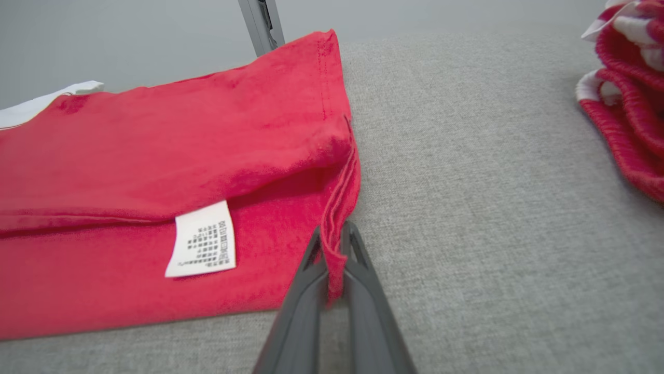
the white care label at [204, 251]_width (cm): 2.6
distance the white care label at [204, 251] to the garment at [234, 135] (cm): 8.0
